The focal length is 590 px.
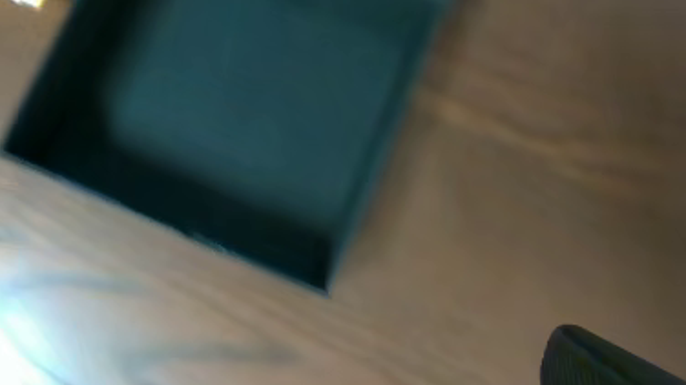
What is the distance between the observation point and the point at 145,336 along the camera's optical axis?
367mm

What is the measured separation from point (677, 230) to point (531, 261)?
0.103 metres

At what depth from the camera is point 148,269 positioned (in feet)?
1.219

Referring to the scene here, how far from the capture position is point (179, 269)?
14.76 inches

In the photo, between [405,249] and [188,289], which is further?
[405,249]

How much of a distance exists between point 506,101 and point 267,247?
192 mm

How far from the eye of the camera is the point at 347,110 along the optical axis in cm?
40.5

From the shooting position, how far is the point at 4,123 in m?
0.364

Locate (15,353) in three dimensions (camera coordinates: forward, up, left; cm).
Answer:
(35.2, -10.3, 20.6)

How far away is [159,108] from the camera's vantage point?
382 millimetres

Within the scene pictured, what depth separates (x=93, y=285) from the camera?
364 mm

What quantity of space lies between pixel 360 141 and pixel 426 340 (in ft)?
0.443

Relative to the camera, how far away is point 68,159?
0.368 metres

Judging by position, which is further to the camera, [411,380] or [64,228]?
[411,380]

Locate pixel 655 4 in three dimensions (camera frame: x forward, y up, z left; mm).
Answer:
(454, 135, -220)

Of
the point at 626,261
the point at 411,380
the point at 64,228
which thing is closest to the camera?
the point at 64,228

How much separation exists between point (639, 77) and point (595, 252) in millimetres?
128

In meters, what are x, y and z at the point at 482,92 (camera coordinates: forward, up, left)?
(0.424, 0.070, -0.094)

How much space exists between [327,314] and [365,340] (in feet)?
0.095

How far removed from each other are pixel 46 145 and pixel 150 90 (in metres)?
0.077

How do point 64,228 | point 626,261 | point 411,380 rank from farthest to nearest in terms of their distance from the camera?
1. point 626,261
2. point 411,380
3. point 64,228

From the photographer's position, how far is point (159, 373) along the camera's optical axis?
0.366 metres

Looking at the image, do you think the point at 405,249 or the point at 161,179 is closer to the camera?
the point at 161,179
